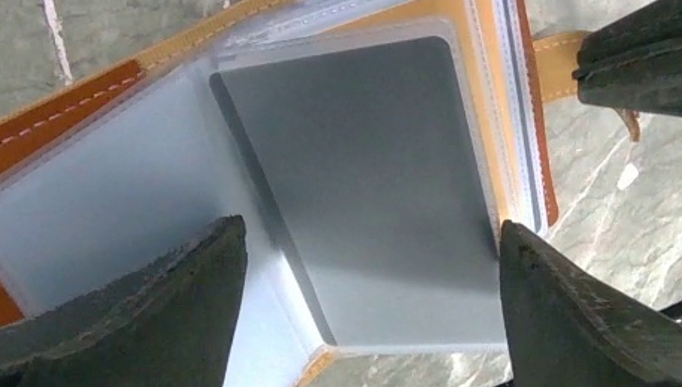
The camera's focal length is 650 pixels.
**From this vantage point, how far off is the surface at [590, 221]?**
227 mm

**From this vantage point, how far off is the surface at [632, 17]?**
118 mm

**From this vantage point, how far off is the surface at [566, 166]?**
212 mm

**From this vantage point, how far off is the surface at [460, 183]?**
138 mm

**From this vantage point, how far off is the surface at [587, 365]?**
79 mm

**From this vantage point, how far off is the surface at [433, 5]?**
141 mm

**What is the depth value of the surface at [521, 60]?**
169 mm

